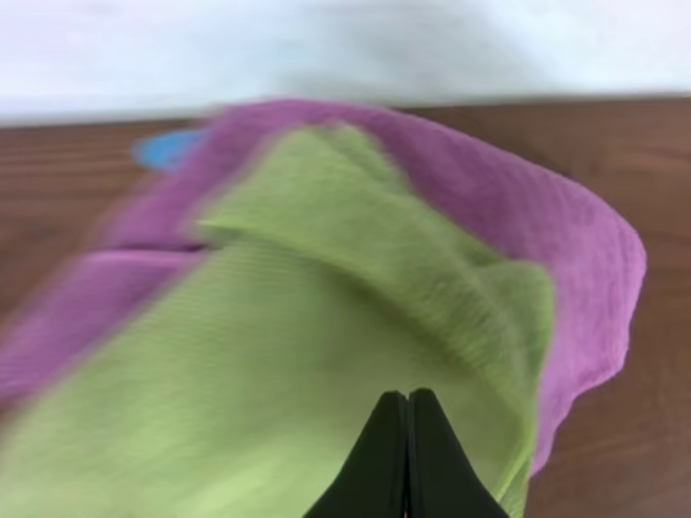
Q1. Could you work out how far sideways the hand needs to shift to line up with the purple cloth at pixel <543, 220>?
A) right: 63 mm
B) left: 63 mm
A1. A

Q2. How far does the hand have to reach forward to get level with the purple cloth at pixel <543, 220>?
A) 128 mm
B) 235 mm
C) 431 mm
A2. A

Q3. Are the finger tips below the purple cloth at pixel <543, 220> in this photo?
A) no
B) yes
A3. B

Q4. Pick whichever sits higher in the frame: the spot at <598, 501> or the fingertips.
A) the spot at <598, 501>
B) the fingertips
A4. B

